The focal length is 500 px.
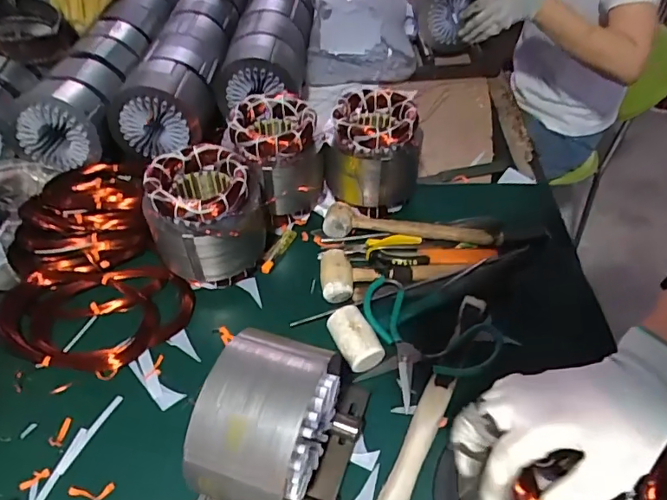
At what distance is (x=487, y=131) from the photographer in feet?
3.439

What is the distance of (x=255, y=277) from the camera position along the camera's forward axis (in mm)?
738

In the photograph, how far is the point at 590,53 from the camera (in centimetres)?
111.3

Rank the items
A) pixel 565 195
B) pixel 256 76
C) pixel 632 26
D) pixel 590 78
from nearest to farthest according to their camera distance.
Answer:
1. pixel 256 76
2. pixel 632 26
3. pixel 590 78
4. pixel 565 195

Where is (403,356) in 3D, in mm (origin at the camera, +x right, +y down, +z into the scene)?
(84, 129, 597)

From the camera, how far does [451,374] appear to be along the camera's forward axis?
0.587 metres

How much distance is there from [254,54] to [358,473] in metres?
0.764

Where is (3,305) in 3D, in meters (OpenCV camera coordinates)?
(-0.457, 0.077, 0.688)

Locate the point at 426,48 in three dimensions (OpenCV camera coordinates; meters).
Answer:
(0.220, -0.477, 1.171)

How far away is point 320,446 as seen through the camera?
0.493 metres

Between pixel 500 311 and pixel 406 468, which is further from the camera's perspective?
pixel 500 311

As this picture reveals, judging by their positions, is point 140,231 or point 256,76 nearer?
point 140,231

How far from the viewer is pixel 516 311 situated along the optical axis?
67.9 centimetres

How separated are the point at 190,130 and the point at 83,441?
54.3cm

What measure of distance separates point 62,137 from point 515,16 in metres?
0.930

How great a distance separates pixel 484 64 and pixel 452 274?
2.370 ft

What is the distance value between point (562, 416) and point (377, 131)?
1.569 feet

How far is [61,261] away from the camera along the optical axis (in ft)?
2.388

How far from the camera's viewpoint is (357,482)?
544 millimetres

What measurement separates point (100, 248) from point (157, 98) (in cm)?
28.3

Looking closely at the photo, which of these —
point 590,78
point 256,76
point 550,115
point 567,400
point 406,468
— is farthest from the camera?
point 550,115

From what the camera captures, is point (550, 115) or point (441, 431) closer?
point (441, 431)

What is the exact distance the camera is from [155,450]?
568 millimetres
